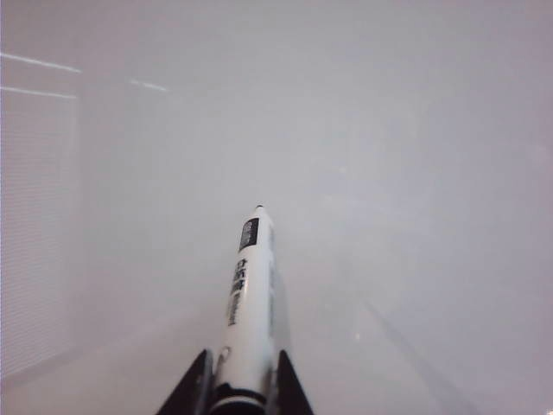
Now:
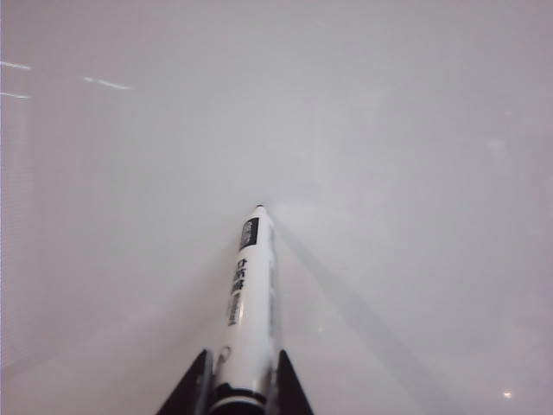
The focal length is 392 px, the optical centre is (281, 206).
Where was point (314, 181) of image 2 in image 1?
[390, 221]
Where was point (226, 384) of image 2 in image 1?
on the gripper
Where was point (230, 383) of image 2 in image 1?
on the gripper
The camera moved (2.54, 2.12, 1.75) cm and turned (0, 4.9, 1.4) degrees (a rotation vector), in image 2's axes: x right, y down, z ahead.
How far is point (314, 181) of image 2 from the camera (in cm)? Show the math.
Match in image 1: (390, 221)
Lens distortion: small
Corrected for the turn = (390, 221) rotated by (0, -4.9, -1.4) degrees = (355, 218)
Parallax in x = 355 - 314 = 41 px
Pixels from centre = 355 - 281 = 74 px
Depth = (focal length * move right - pixels from centre * move ahead) / parallax = (392 * 2.54 - 74 * 1.75) / 41 = (995.68 - 129.5) / 41 = 866.18 / 41 = 21.1 cm
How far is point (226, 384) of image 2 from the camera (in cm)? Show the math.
Match in image 1: it moves with the camera, so can't triangulate
Depth ~ 8.7 cm
